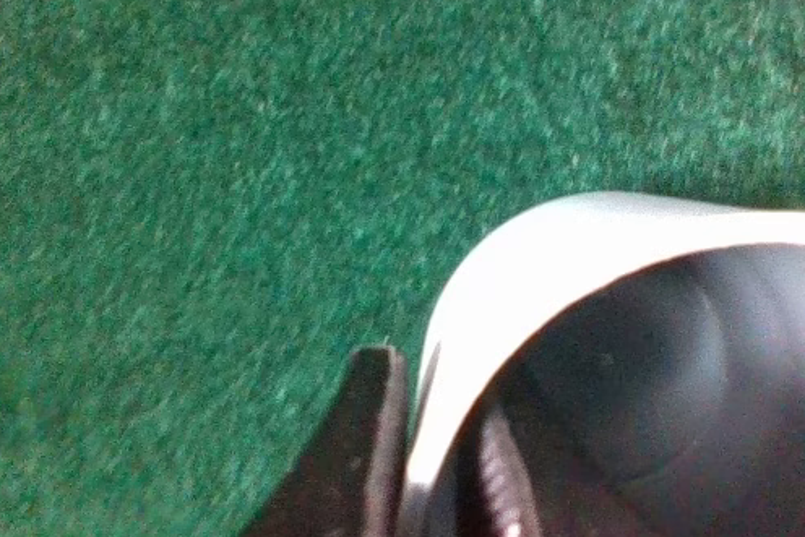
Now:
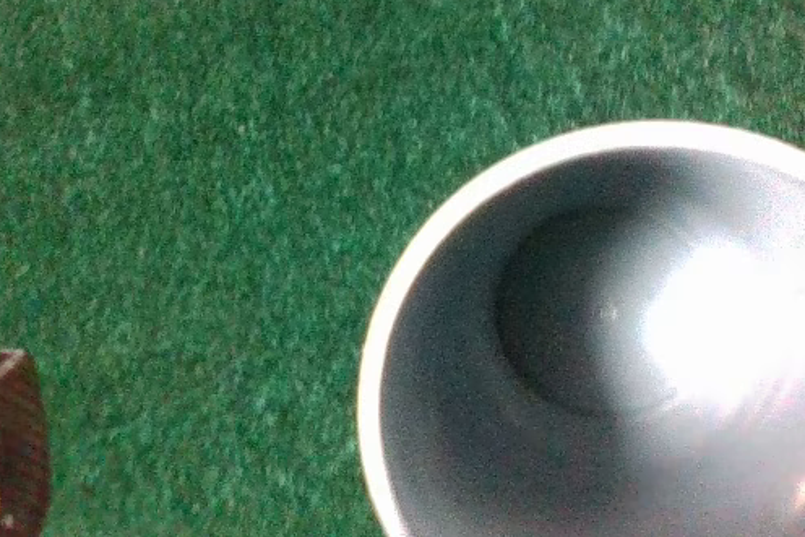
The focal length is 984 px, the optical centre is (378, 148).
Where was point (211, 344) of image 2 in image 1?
[231, 333]
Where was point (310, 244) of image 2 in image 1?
[332, 230]
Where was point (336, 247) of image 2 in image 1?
[359, 233]
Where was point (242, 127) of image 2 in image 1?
[261, 104]
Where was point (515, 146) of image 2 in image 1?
[546, 129]
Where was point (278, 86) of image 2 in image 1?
[299, 61]
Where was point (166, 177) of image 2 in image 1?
[183, 157]
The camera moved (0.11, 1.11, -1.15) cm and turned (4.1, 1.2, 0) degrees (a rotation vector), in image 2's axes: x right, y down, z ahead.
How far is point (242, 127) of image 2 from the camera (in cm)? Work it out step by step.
In image 1: (261, 104)
Lens distortion: small
Corrected for the turn = (261, 104) rotated by (-4.1, -1.2, 0) degrees = (240, 174)
Shift in y = 174 − 127 = 47 px
Pixels from centre = 174 − 148 = 26 px
Depth = (focal length × move down − pixels from centre × move ahead) / shift = (984 × 1.11 − 26 × (-1.15)) / 47 = (1092.24 − (-29.9)) / 47 = 1122.14 / 47 = 23.9 cm
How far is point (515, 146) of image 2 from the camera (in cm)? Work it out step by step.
In image 1: (546, 129)
Lens distortion: small
Corrected for the turn = (546, 129) rotated by (-4.1, -1.2, 0) degrees = (525, 199)
Shift in y = 199 − 146 = 53 px
Pixels from centre = 199 − 148 = 51 px
Depth = (focal length × move down − pixels from centre × move ahead) / shift = (984 × 1.11 − 51 × (-1.15)) / 53 = (1092.24 − (-58.65)) / 53 = 1150.89 / 53 = 21.7 cm
